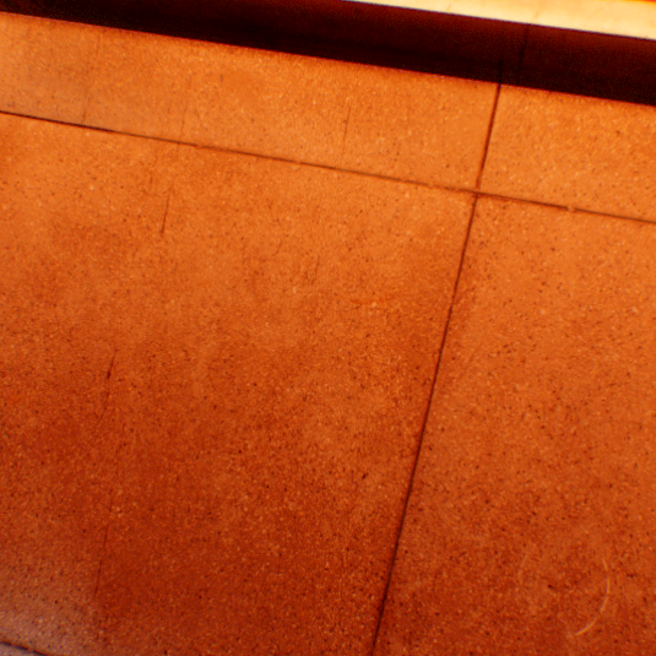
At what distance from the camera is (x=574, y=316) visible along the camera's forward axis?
3.19ft

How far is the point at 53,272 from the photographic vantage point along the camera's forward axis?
3.71 feet

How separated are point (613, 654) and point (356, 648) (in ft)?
2.08

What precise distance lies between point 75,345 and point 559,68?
1.41m

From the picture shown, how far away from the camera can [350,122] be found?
1.05m

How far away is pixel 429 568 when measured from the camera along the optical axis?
0.99 metres

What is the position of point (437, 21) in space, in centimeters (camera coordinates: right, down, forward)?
(23, -65, 86)

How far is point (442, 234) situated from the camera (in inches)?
40.0

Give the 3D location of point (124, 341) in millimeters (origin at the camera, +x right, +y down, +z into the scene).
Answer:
(-568, 39, 1100)

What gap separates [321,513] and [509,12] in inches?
47.9

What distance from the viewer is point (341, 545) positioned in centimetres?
101

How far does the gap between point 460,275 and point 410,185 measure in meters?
0.27

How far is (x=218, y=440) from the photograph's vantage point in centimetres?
106

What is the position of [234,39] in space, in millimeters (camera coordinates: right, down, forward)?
(-242, -749, 1054)

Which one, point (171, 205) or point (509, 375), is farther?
point (171, 205)

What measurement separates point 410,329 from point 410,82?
639 millimetres

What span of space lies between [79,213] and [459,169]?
1049 millimetres

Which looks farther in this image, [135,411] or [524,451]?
[135,411]

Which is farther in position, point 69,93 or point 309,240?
point 69,93

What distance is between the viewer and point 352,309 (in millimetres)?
1033

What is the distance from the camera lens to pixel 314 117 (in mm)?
1064
